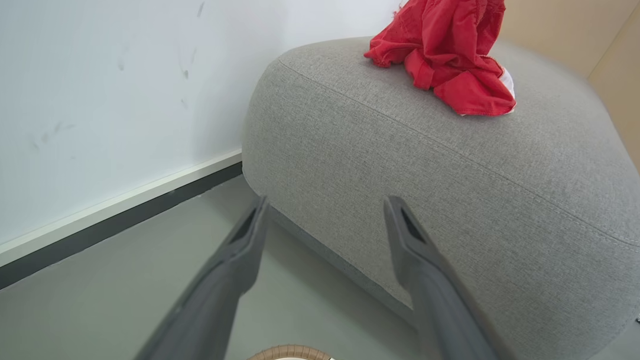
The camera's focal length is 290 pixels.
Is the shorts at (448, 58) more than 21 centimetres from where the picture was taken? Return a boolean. true
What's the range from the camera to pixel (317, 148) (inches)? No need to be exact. about 15 inches
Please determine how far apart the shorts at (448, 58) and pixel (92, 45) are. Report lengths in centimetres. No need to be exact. about 42 centimetres
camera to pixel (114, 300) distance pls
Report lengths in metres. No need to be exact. about 0.40 metres
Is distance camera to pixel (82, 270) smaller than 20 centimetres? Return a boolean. false
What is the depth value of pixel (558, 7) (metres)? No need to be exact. about 1.09 metres
